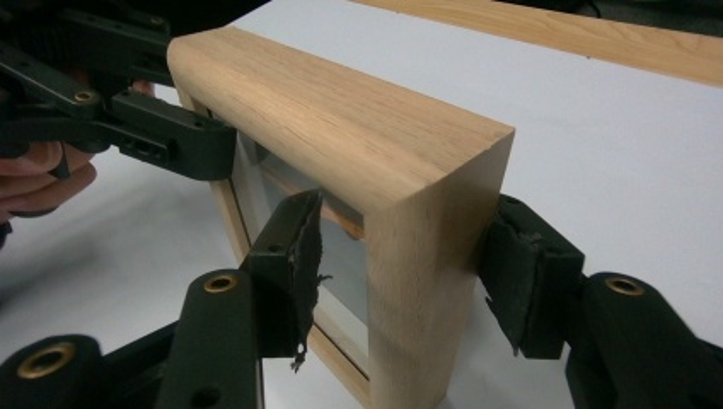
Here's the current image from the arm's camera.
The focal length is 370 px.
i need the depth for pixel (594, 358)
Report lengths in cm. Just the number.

6.5

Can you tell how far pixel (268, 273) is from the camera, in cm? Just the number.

6.8

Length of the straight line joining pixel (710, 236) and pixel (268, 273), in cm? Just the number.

20.4

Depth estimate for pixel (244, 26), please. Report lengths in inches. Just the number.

17.8

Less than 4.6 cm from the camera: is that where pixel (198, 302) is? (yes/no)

no

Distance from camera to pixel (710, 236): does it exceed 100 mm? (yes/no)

yes

